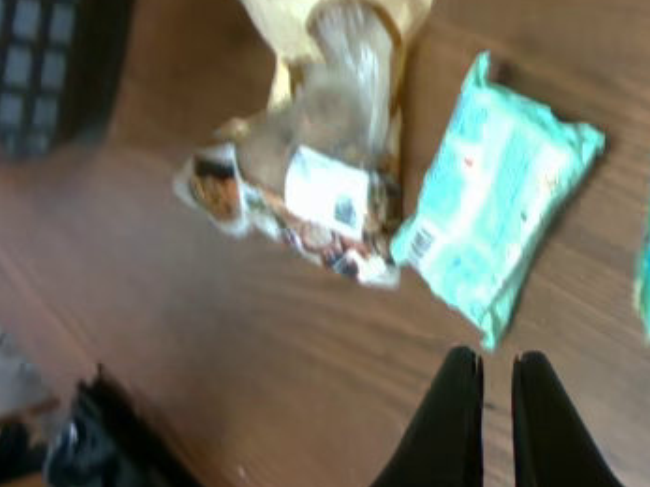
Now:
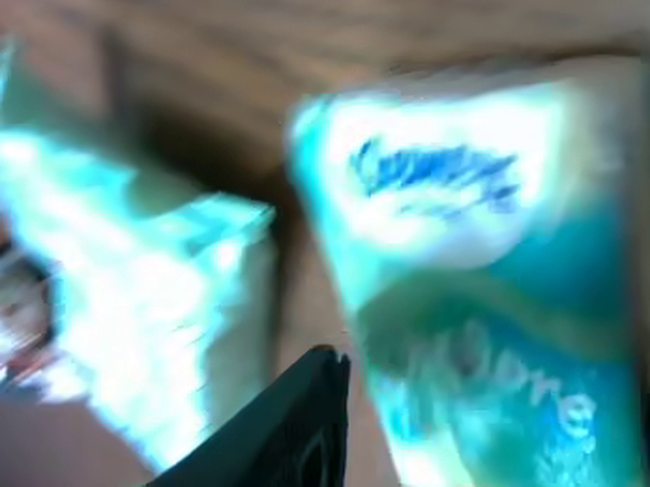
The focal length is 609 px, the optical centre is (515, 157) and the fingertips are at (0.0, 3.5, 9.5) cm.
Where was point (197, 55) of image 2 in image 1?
[561, 78]
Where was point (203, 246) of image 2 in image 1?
[575, 143]
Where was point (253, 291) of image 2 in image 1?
[576, 180]
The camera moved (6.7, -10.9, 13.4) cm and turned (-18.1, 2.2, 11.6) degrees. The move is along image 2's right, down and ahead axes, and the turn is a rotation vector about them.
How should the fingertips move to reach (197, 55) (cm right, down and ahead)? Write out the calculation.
Same point in image 1: (561, 78)
Lens distortion: small
Corrected for the turn = (561, 78) rotated by (18.1, -2.2, -11.6) degrees = (502, -138)
Parallax in x = 502 - 197 = 305 px
Pixels from centre = 502 - 515 = -13 px
Depth = (focal length * move right - pixels from centre * move ahead) / parallax = (609 * 6.7 - (-13) * 13.4) / 305 = (4080.3 - (-174.2)) / 305 = 4254.5 / 305 = 13.9 cm
Right of the camera = (x - centre x) * depth / focal length = (197 - 515) * 13.9 / 609 = -7.3 cm
Down from the camera = (y - centre y) * depth / focal length = (55 - 157) * 13.9 / 609 = -2.3 cm
Offset = (right, down, depth) - fingertips = (-7.3, -2.3, 13.9) - (0.0, 3.5, 9.5) = (-7.3, -5.8, 4.4) cm
Would closing now pinch that exact spot? no
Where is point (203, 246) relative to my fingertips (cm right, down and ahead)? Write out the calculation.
Same point in image 1: (575, 143)
Lens distortion: small
Corrected for the turn = (575, 143) rotated by (18.1, -2.2, -11.6) degrees = (530, -66)
Parallax in x = 530 - 203 = 327 px
Pixels from centre = 530 - 515 = 15 px
Depth = (focal length * move right - pixels from centre * move ahead) / parallax = (609 * 6.7 - 15 * 13.4) / 327 = (4080.3 - 201) / 327 = 3879.3 / 327 = 11.9 cm
Right of the camera = (x - centre x) * depth / focal length = (203 - 515) * 11.9 / 609 = -6.1 cm
Down from the camera = (y - centre y) * depth / focal length = (246 - 157) * 11.9 / 609 = 1.7 cm
Offset = (right, down, depth) - fingertips = (-6.1, 1.7, 11.9) - (0.0, 3.5, 9.5) = (-6.1, -1.8, 2.4) cm
Would closing now pinch that exact spot? no
